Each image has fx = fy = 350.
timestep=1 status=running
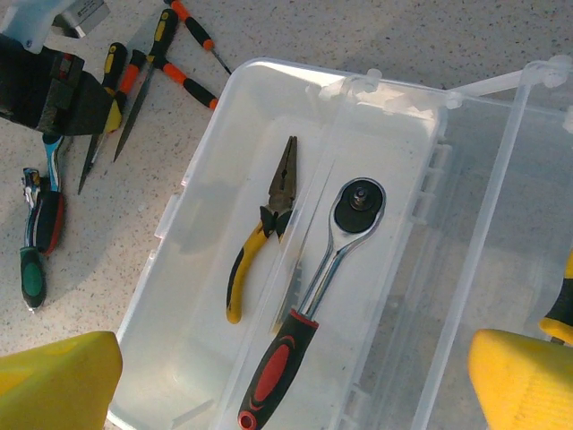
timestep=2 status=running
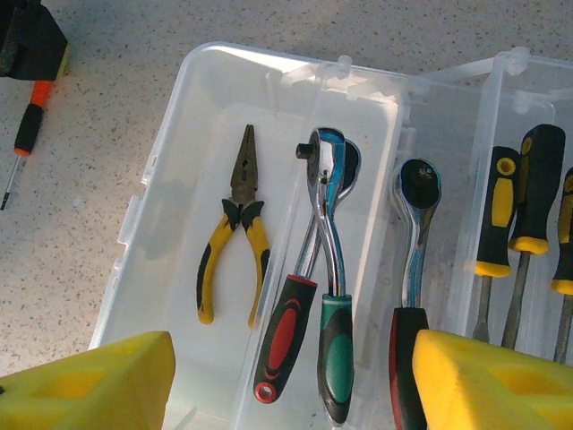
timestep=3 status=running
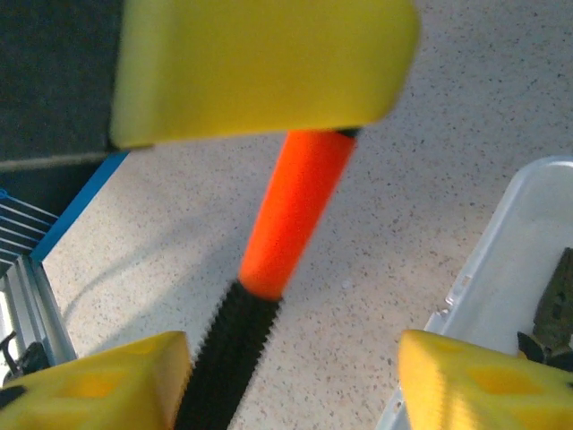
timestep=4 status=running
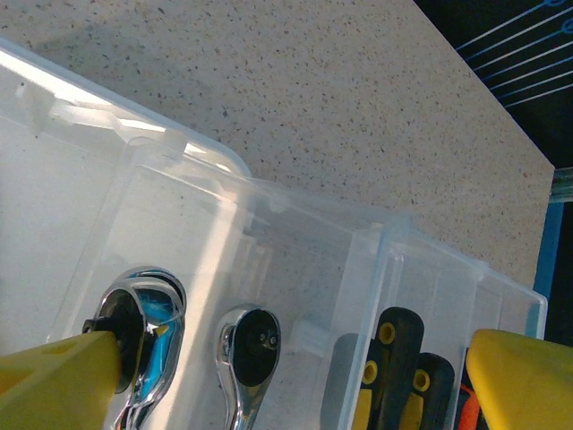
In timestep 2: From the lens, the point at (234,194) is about 27.8 centimeters away.
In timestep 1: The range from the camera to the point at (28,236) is 34.6 centimeters.
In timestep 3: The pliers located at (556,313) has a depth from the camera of 22.0 centimeters.
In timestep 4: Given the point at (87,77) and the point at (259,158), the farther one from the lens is the point at (259,158).
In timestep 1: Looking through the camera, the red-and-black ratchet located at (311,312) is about 18.8 centimeters away.
